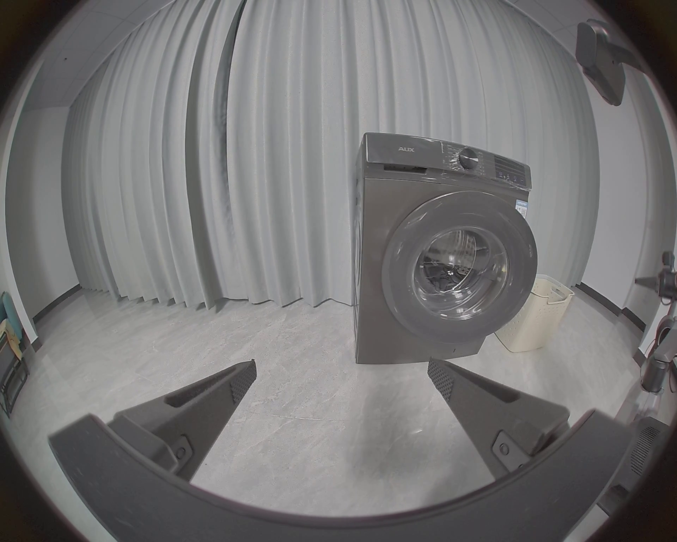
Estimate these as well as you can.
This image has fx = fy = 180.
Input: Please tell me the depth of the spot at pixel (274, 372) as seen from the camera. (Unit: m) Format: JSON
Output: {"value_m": 0.707}
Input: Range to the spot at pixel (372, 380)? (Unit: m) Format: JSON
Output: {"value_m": 0.672}
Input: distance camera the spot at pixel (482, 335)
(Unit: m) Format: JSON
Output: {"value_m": 0.506}
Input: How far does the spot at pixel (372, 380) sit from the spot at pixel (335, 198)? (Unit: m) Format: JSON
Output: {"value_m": 0.887}
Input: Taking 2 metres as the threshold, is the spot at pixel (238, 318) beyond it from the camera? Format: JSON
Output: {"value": false}
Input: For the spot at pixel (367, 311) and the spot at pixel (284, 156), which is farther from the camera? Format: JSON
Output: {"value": "spot at pixel (284, 156)"}
